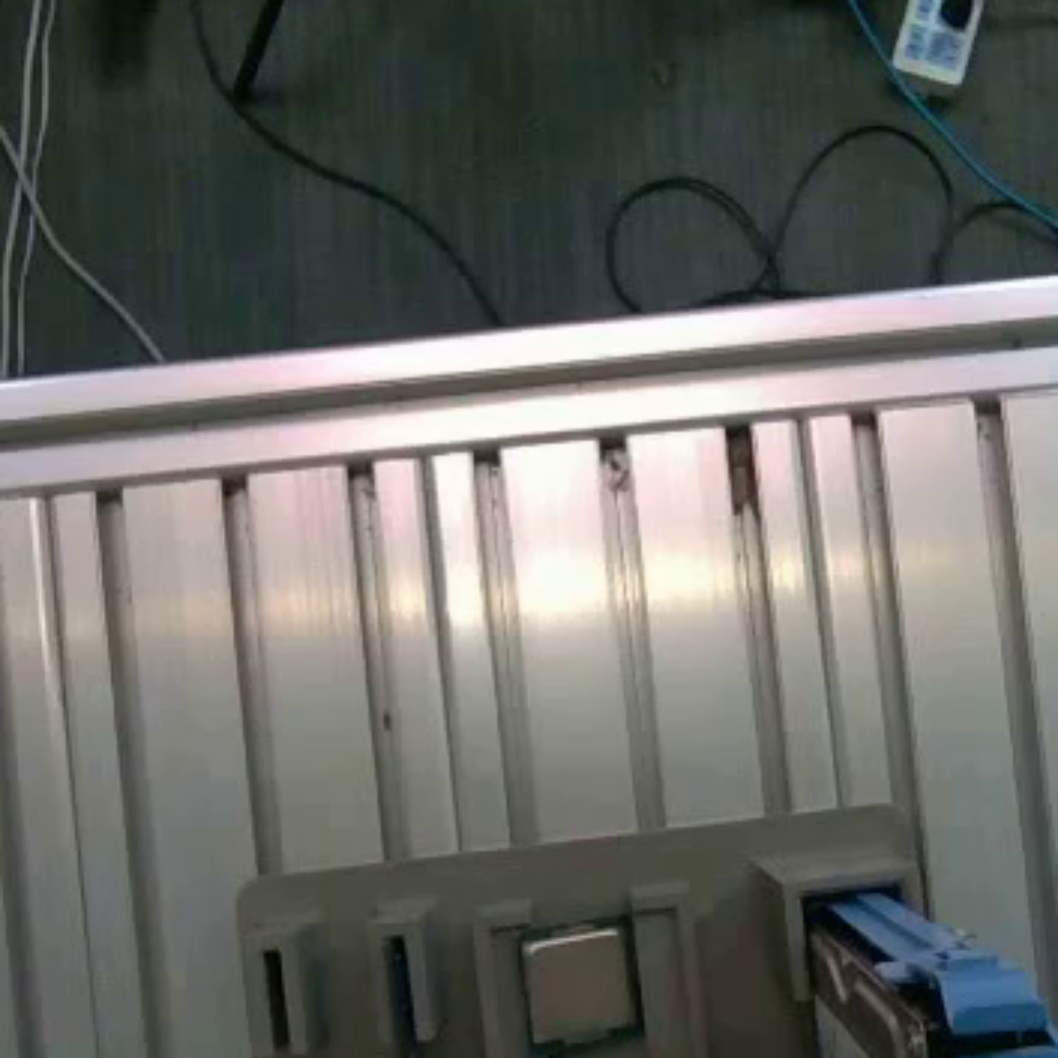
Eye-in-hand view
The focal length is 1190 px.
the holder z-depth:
36.1cm
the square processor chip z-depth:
35.2cm
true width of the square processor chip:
3.1cm
